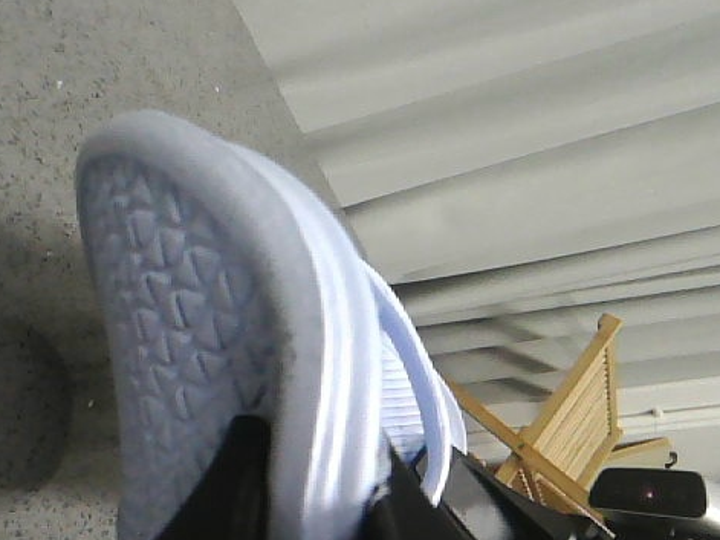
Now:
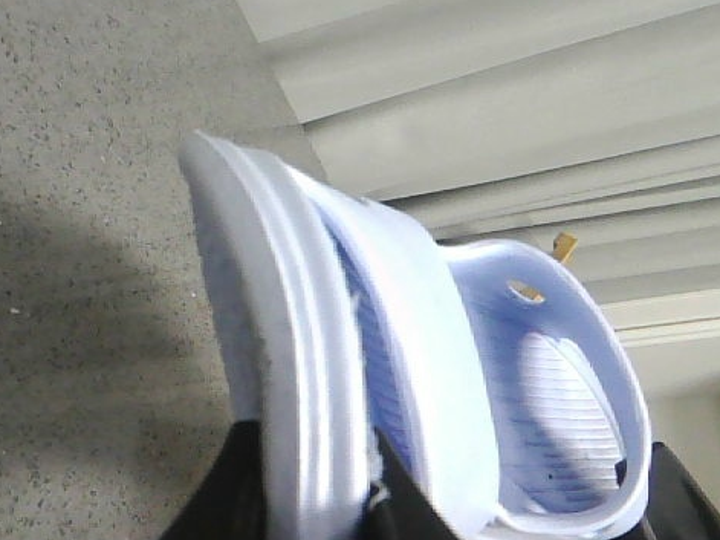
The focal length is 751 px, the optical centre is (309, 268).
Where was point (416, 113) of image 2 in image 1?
[454, 198]
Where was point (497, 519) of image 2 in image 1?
out of view
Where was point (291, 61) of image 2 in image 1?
[332, 150]
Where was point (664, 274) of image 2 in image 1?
[709, 357]
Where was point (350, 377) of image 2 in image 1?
moved
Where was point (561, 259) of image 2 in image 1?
[607, 339]
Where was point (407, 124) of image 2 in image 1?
[445, 208]
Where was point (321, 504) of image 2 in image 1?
moved
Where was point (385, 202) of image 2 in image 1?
[424, 282]
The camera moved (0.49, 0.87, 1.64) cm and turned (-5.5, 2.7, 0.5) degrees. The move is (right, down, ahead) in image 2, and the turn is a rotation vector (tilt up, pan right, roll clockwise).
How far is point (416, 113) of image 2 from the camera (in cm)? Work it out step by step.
Match in image 1: (454, 198)
Lens distortion: small
With the camera's turn undone = (454, 198) rotated by (5.5, -2.7, -0.5) degrees = (418, 124)
Parallax in y = 124 − 113 = 11 px
Pixels from centre = 124 − 268 = -144 px
Depth = (focal length × move down − pixels from centre × move ahead) / parallax = (751 × 0.87 − (-144) × 1.64) / 11 = (653.37 − (-236.16)) / 11 = 889.53 / 11 = 80.9 cm
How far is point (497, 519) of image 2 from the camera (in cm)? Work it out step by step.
Match in image 1: out of view, so can't triangulate
Estimated depth ≈ 18.9 cm
